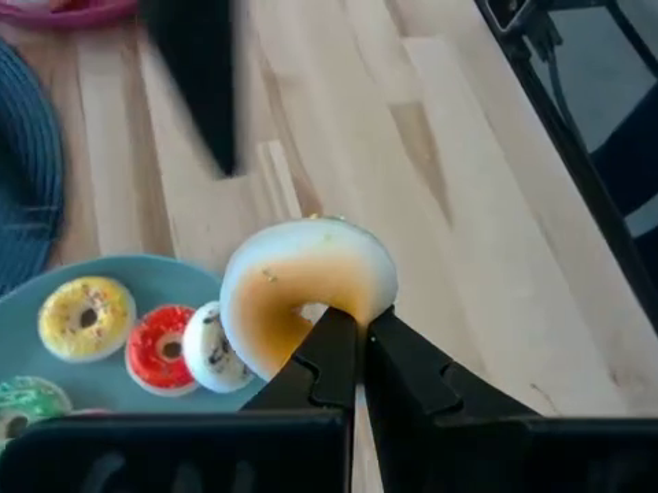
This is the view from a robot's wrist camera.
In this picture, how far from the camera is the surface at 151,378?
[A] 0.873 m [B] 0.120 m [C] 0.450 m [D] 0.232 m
[D]

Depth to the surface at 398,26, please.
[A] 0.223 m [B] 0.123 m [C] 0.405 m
[C]

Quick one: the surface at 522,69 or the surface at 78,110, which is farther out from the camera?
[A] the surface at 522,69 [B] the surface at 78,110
[A]

